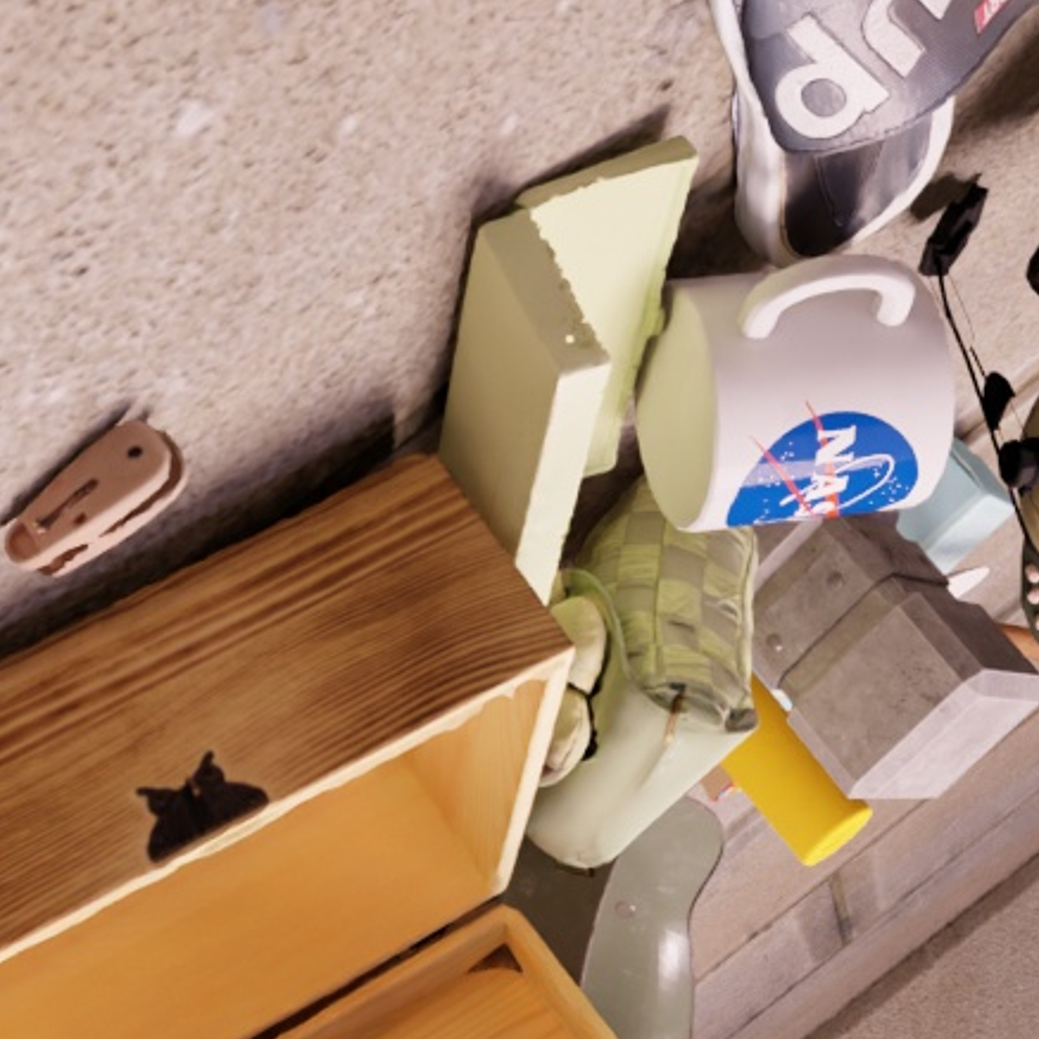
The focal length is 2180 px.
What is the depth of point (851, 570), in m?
1.155
